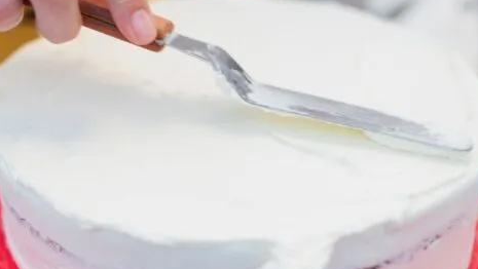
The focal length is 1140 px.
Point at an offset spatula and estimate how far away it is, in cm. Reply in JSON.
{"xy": [273, 93], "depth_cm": 55.5}
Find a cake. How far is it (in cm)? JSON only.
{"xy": [236, 180], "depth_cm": 51.8}
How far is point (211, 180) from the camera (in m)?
0.52
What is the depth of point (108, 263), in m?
0.51
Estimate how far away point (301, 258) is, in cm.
48.1
